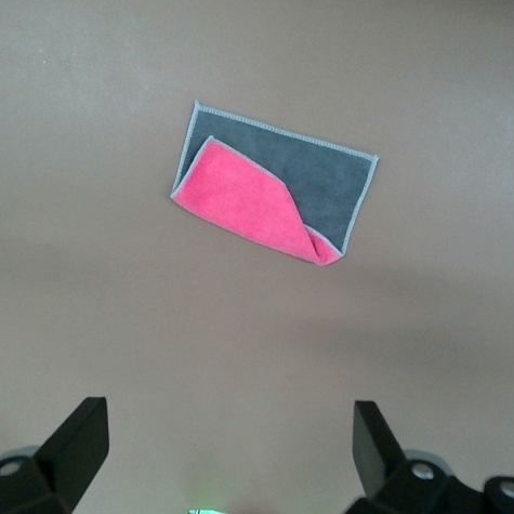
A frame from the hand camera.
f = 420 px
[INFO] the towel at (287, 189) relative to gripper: 4.7 centimeters right, then 10.1 centimeters up, then 39.6 centimeters forward
